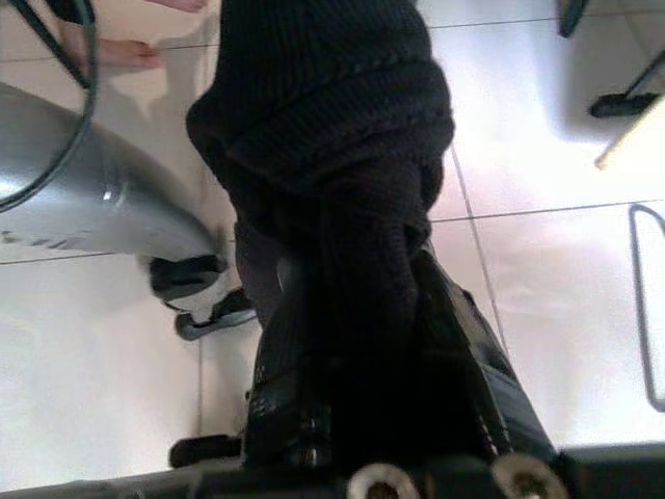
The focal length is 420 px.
> Please tell me the depth of pixel (x=68, y=180) as seen from the camera. In centimetres, please.
26.0
> From the camera's point of view, is pixel (x=231, y=361) more than 30 centimeters away? Write 1 for yes and 0 for no.
1
> Guess how far pixel (x=74, y=175) is from the lens. In centimetres, please.
26.2
> what is distance between pixel (x=231, y=361) and pixel (x=14, y=171)
In centimetres, please.
59.2
> How far away does pixel (x=499, y=225) sit from the point where this was shot, in centimetres?
87.0
